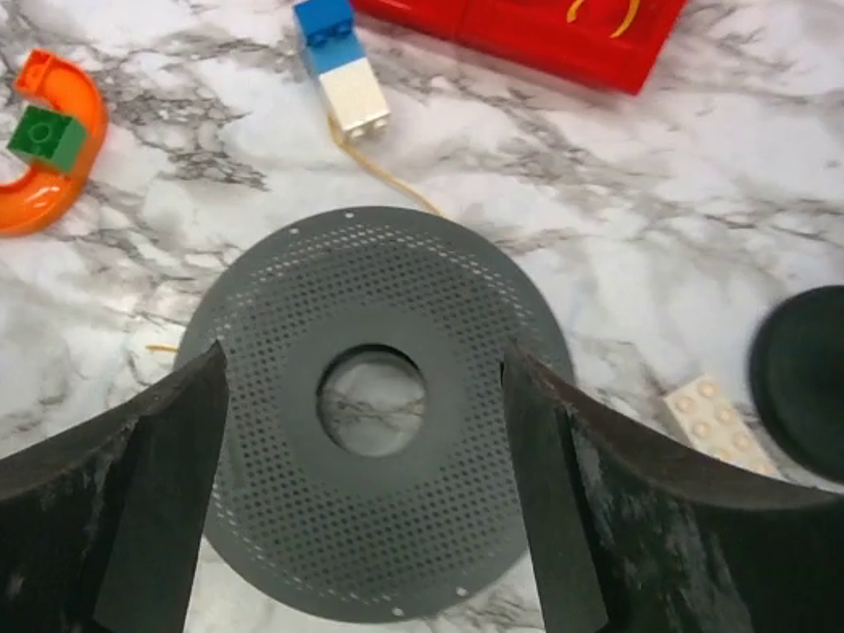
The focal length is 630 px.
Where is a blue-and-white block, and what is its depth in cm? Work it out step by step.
Position in the image: (347, 62)
Opposite edges: (309, 76), (364, 56)
Apparent span = √((364 − 309)² + (76 − 56)²) = 59 px
Real span ≈ 3.6 cm
Distance = focal length × real span ÷ apparent span = 630 × 3.6 ÷ 59 = 38.4 cm
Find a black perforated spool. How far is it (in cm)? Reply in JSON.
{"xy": [371, 290], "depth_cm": 32.2}
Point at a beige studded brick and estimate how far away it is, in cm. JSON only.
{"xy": [717, 422], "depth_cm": 34.6}
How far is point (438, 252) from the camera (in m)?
0.33
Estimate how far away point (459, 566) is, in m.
0.29
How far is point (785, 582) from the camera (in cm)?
5.0
